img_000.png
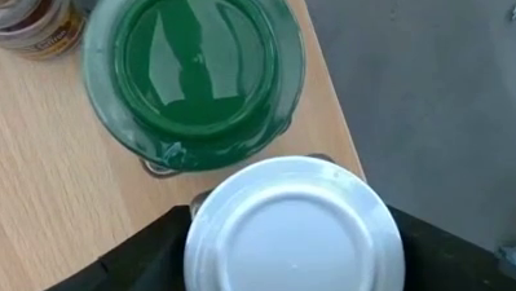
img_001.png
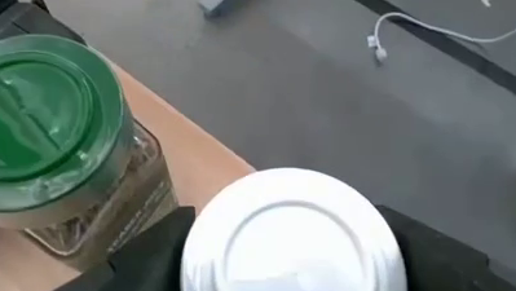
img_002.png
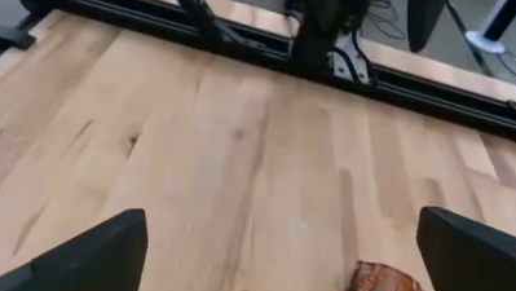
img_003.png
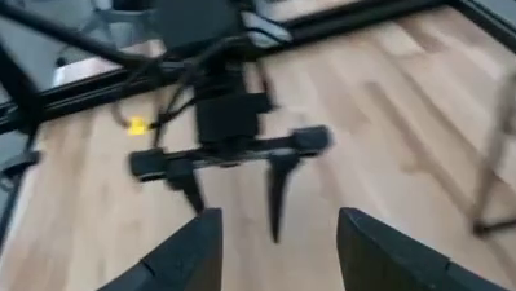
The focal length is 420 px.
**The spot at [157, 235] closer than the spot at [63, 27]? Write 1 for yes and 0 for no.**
1

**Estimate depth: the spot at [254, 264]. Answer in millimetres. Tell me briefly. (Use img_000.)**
Looks like 84 millimetres.

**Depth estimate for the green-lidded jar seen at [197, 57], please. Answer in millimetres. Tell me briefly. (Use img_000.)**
Approximately 82 millimetres.

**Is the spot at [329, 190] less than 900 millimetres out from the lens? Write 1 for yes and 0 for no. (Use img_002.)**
1

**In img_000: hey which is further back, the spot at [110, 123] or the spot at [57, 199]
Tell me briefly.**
The spot at [57, 199] is the farther one.

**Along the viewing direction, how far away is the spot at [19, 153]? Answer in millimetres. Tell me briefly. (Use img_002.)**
Estimated at 376 millimetres.

